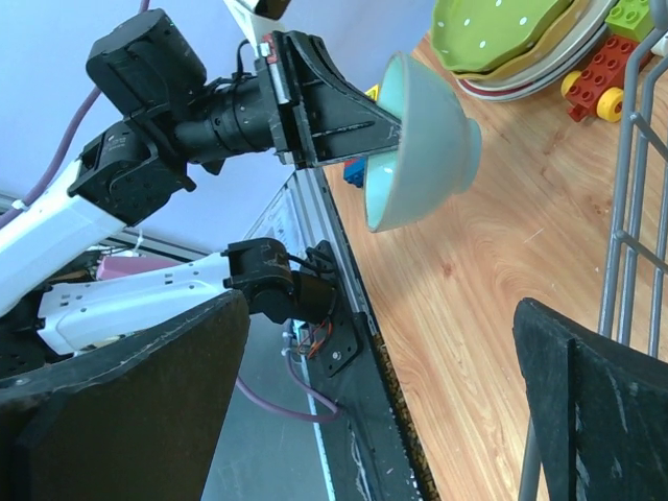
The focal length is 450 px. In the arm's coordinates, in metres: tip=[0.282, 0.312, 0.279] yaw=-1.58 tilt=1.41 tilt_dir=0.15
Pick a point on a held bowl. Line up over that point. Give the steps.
Held bowl: at (424, 146)
Spot straight below the gripper: (641, 392)
Error right in the image ≈ -0.025 m
Error up in the image ≈ 0.114 m
Image right, in the arm's axes = (cos(yaw), sin(yaw)) = (cos(-1.58), sin(-1.58)) = (-0.009, -1.000)
Image up, in the arm's axes = (-sin(yaw), cos(yaw)) = (1.000, -0.009)
Move = error right · image right + error up · image up = -0.025 · (-0.009, -1.000) + 0.114 · (1.000, -0.009) = (0.114, 0.024) m
Goal = tip + move = (0.282, 0.312) + (0.114, 0.024) = (0.396, 0.336) m
Distance to move = √(0.114² + 0.024²) = 0.116 m
Lined up before moving (within 0.02 m)? 0.116 ≥ 0.02, so no
